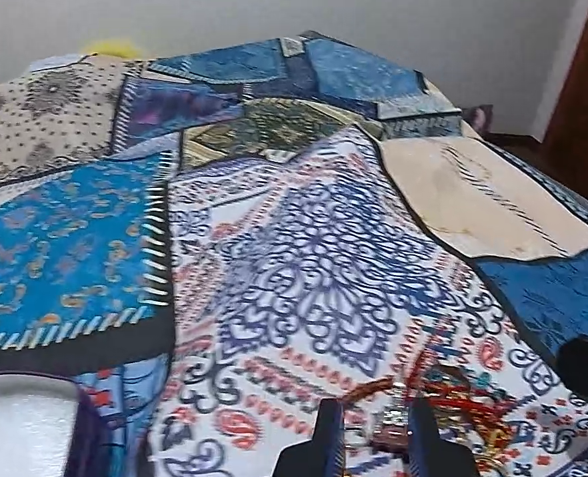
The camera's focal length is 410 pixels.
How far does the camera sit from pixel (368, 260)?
19.7 centimeters
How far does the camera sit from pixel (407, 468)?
11.4 centimeters
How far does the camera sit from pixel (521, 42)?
159.3 centimeters
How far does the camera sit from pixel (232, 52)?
77.3 centimeters
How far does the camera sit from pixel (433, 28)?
149.1 centimeters
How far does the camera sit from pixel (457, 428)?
12.5 centimeters
